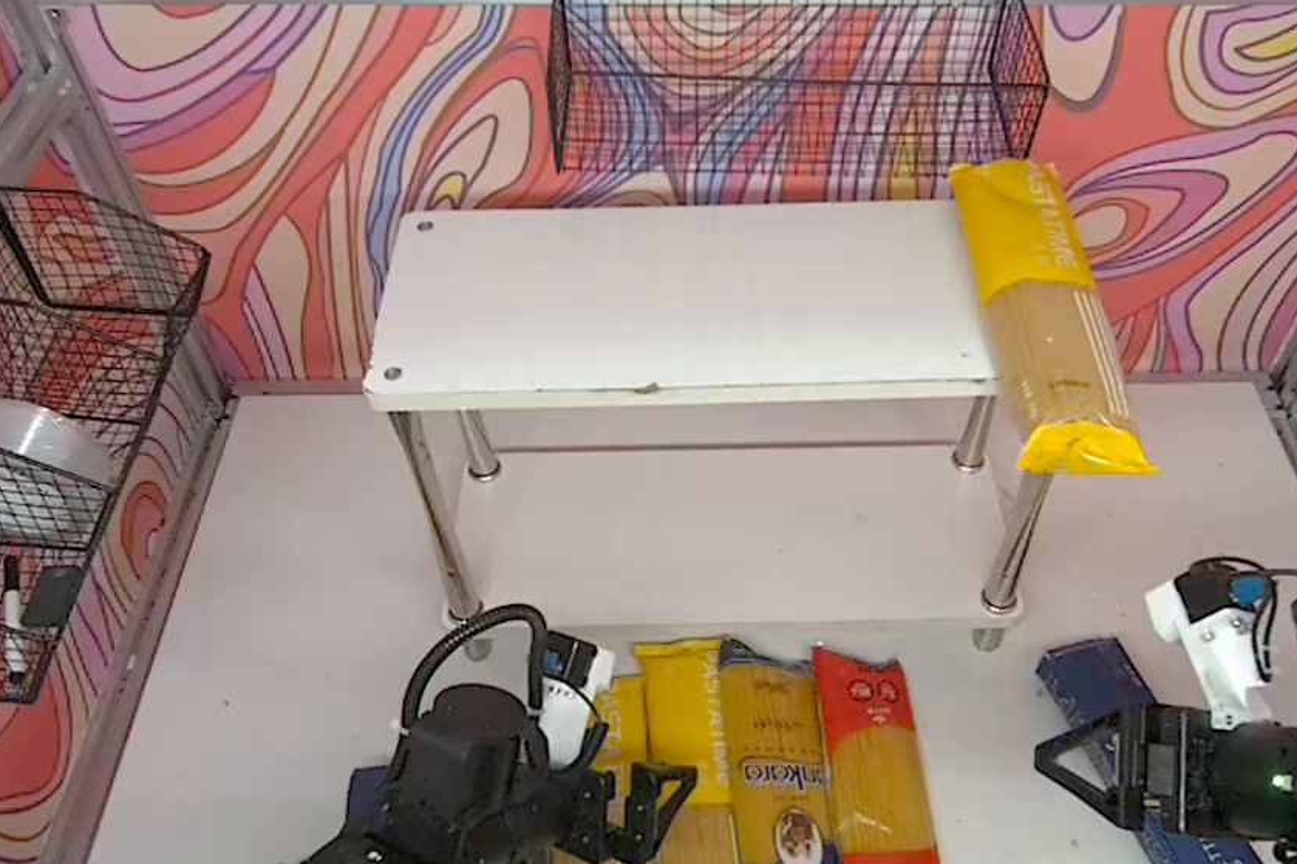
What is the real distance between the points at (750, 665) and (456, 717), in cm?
36.3
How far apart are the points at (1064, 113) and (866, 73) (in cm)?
18.9
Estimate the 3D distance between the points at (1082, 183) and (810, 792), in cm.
64.5
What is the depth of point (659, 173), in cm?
109.1
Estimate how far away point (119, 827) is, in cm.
92.4
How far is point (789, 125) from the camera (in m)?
1.06
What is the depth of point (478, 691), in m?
0.69
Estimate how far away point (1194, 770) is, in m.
0.58
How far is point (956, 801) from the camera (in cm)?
92.9
